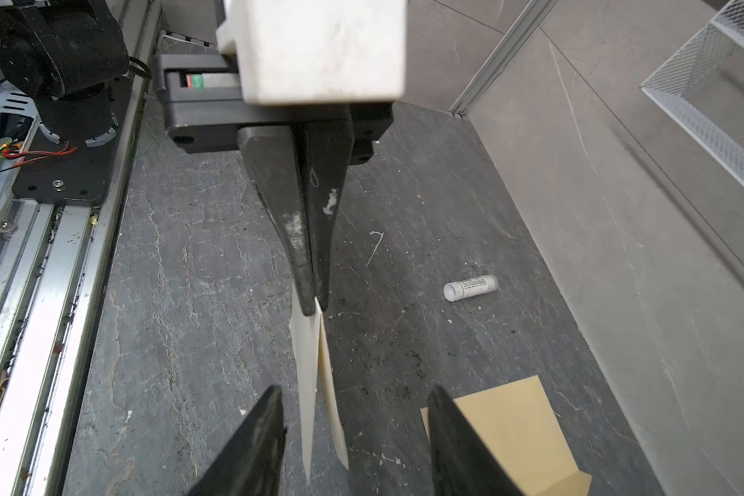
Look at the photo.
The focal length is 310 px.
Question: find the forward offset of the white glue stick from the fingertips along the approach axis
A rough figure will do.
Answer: To be level with the white glue stick, the gripper must still advance 31 cm.

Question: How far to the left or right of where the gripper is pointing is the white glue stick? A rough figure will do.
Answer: The horizontal offset in the image from the tool tip to the white glue stick is 17 cm right.

